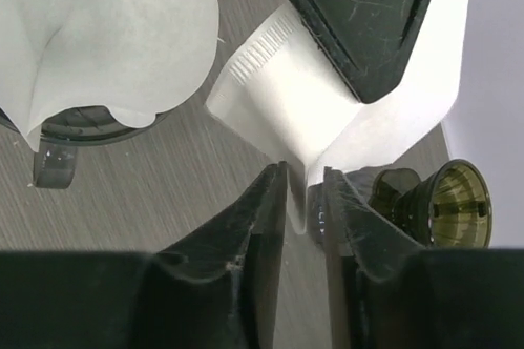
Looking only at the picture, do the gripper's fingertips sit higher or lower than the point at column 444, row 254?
higher
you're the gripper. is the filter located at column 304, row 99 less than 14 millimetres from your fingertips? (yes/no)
no
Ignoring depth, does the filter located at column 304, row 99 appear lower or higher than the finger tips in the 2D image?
higher
